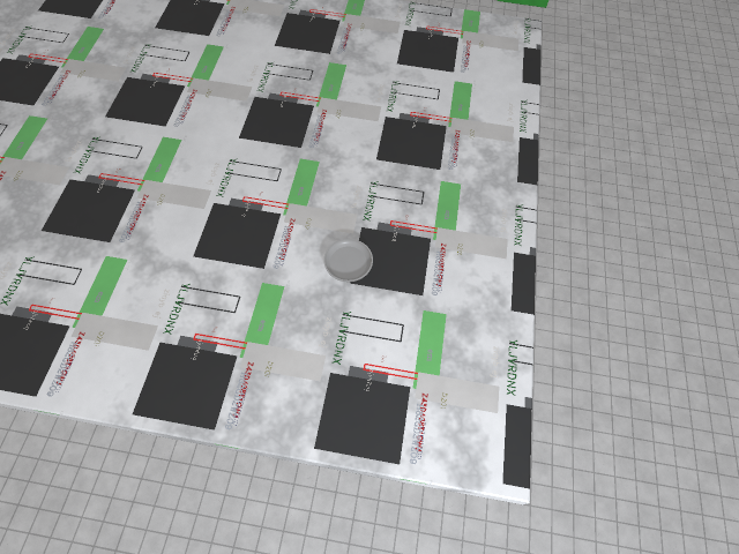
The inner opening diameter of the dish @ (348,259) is 62 millimeters.
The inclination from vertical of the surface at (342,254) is 89 degrees.
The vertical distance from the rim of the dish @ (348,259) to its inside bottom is 8 millimeters.
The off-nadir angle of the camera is 28 degrees.
